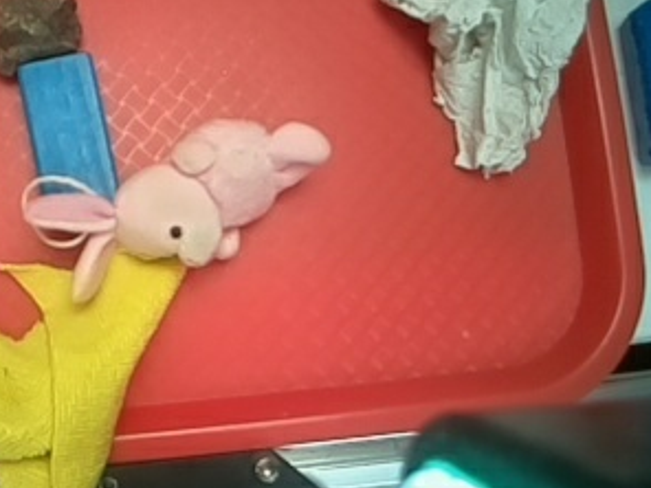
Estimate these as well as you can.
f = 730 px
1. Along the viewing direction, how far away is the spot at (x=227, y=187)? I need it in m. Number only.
0.250
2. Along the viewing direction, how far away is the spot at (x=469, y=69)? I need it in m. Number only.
0.291
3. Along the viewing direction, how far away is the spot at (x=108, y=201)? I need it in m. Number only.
0.246
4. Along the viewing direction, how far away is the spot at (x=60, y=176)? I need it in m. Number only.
0.241
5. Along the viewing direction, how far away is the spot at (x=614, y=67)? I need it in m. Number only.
0.315
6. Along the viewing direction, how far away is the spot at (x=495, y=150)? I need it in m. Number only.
0.298
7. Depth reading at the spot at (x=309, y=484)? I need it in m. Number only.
0.269
